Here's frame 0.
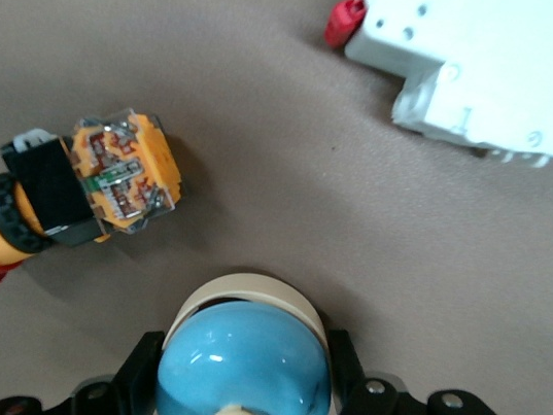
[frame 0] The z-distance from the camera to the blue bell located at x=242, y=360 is 0.117 metres.
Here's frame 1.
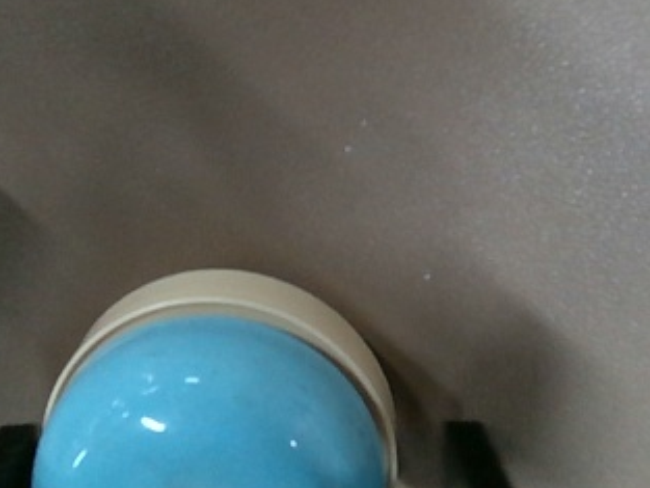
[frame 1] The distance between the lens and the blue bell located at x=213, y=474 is 0.117 metres.
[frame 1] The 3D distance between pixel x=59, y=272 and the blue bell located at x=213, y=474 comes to 0.053 metres.
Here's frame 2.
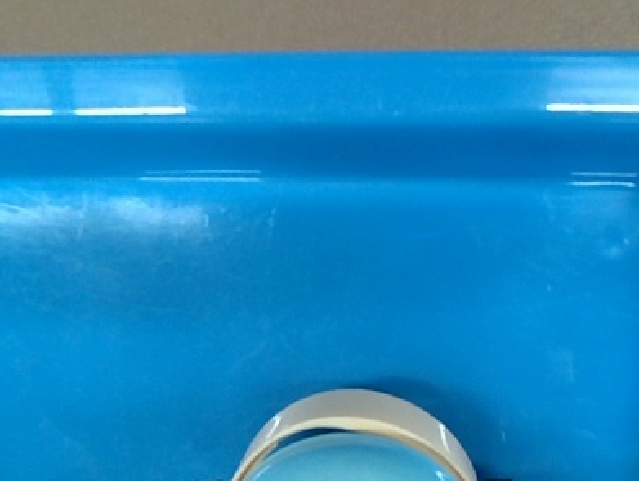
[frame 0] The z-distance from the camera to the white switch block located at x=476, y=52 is 0.102 metres.
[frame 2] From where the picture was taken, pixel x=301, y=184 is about 0.158 metres away.
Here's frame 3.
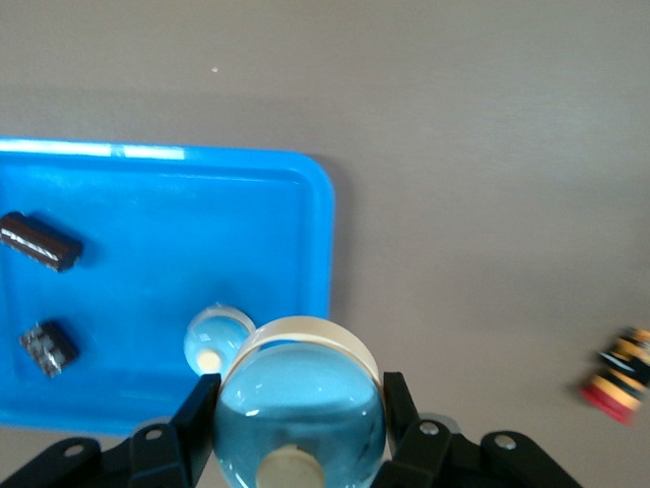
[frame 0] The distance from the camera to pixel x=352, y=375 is 0.122 metres.
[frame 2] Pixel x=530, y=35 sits 0.147 metres from the camera.
